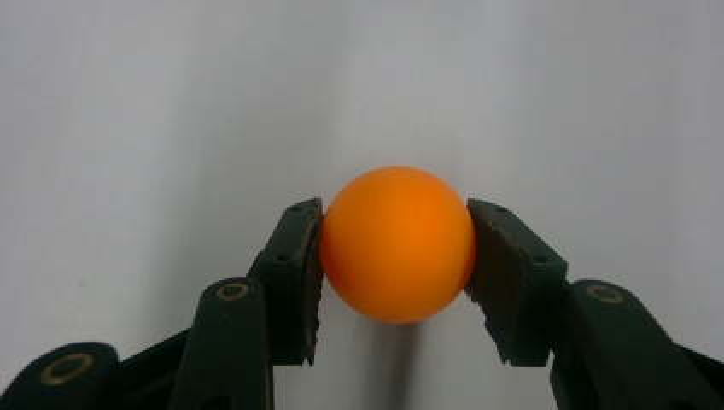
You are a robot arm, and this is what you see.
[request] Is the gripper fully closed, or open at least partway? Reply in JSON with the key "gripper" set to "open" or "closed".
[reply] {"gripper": "open"}
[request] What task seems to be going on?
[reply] Gripping a ball
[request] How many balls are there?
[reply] Just one
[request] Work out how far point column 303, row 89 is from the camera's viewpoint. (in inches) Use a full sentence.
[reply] In this image, the depth of point column 303, row 89 is roughly 6.3 inches.
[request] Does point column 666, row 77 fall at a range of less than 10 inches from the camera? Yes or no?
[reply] Yes
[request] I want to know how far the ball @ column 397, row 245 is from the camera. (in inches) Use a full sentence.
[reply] The distance between the lens and the ball @ column 397, row 245 is 2.9 inches.
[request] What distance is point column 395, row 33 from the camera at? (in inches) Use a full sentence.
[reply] Point column 395, row 33 is at a depth of 6.3 inches.
